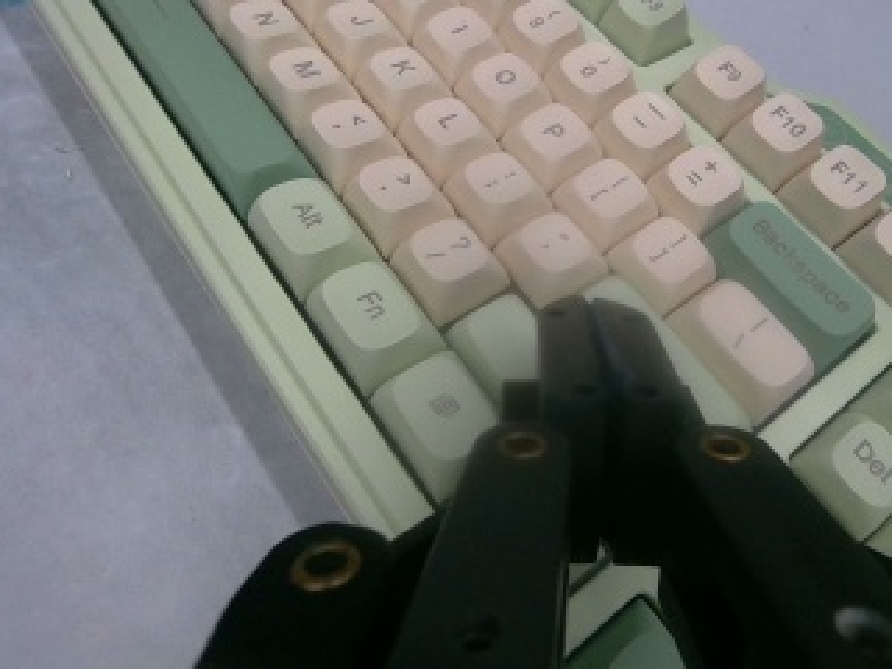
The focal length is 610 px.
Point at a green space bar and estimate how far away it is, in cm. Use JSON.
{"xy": [243, 146], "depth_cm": 12.2}
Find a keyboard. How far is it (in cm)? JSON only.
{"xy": [425, 165], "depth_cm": 13.1}
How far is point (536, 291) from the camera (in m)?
0.118
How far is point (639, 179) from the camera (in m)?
0.131
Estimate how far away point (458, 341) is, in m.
0.111
